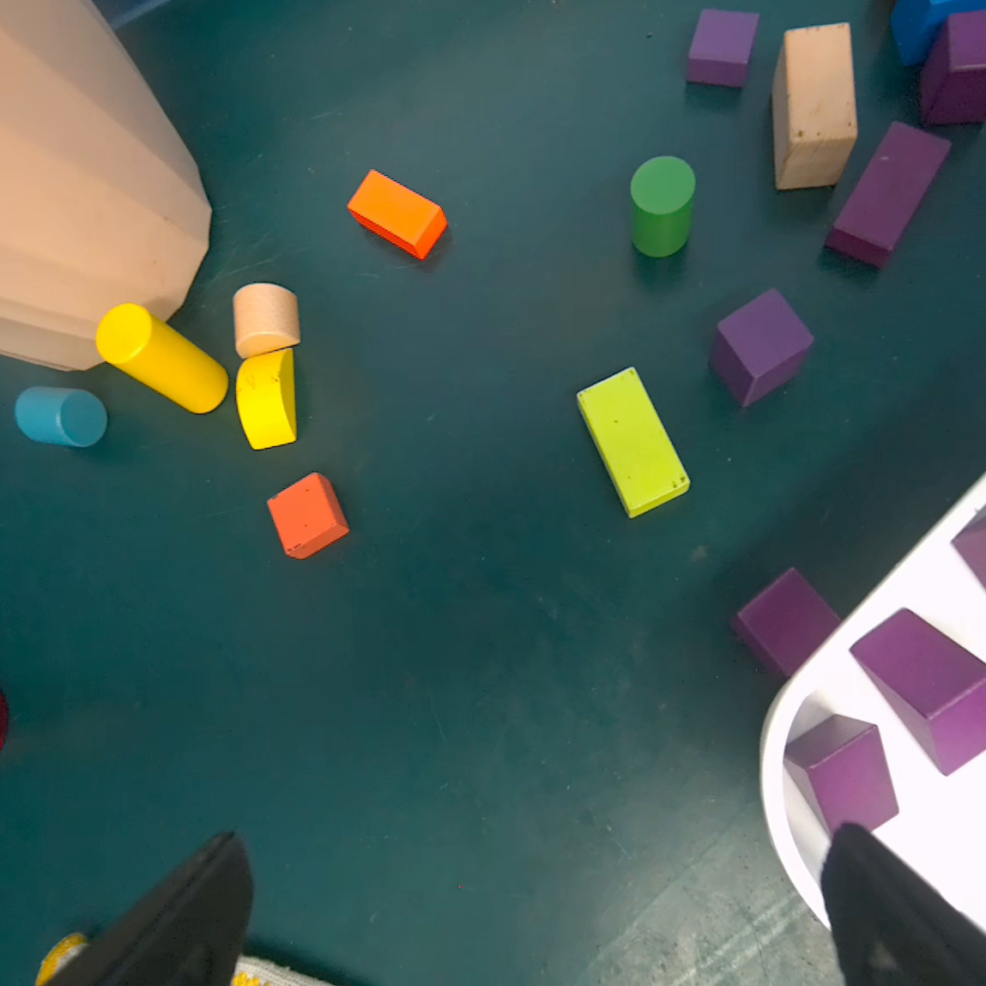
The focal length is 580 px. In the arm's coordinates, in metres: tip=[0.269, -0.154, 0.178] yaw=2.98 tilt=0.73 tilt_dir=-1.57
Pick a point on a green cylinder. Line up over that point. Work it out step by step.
Green cylinder: pixel (662, 183)
Spot straight below the gripper: (590, 733)
Gap right in the picture ≈ 0.042 m
Gap up in the picture ≈ 0.231 m
Picture right, in the arm's axes = (cos(yaw), sin(yaw)) = (cos(2.98), sin(2.98)) = (-0.987, 0.161)
Picture up, in the arm's axes = (-sin(yaw), cos(yaw)) = (-0.161, -0.987)
Move = gap right × picture right + gap up × picture up = 0.042 × (-0.987, 0.161) + 0.231 × (-0.161, -0.987) = (-0.079, -0.221) m
Target = tip + move = (0.269, -0.154) + (-0.079, -0.221) = (0.190, -0.375) m
Length of the move = √((-0.079)² + (-0.221)²) = 0.235 m
Lined up already (within 0.02 m)? 0.235 ≥ 0.02, so no
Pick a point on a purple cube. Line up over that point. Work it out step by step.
Purple cube: pixel (936, 683)
Spot straight below the gripper: (590, 733)
Gap right in the picture ≈ 0.131 m
Gap up in the picture ≈ 0.020 m
Picture right, in the arm's axes = (cos(yaw), sin(yaw)) = (cos(2.98), sin(2.98)) = (-0.987, 0.161)
Picture up, in the arm's axes = (-sin(yaw), cos(yaw)) = (-0.161, -0.987)
Move = gap right × picture right + gap up × picture up = 0.131 × (-0.987, 0.161) + 0.020 × (-0.161, -0.987) = (-0.133, 0.001) m
Target = tip + move = (0.269, -0.154) + (-0.133, 0.001) = (0.136, -0.153) m
Length of the move = √((-0.133)² + 0.001²) = 0.133 m
Lined up already (within 0.02 m)? 0.133 ≥ 0.02, so no
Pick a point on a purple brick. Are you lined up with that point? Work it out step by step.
Purple brick: pixel (908, 158)
Spot straight below the gripper: (590, 733)
Gap right in the picture ≈ 0.156 m
Gap up in the picture ≈ 0.240 m
Picture right, in the arm's axes = (cos(yaw), sin(yaw)) = (cos(2.98), sin(2.98)) = (-0.987, 0.161)
Picture up, in the arm's axes = (-sin(yaw), cos(yaw)) = (-0.161, -0.987)
Move = gap right × picture right + gap up × picture up = 0.156 × (-0.987, 0.161) + 0.240 × (-0.161, -0.987) = (-0.193, -0.212) m
Target = tip + move = (0.269, -0.154) + (-0.193, -0.212) = (0.076, -0.366) m
Length of the move = √((-0.193)² + (-0.212)²) = 0.287 m
Lined up (within 0.02 m)? 0.287 ≥ 0.02, so no
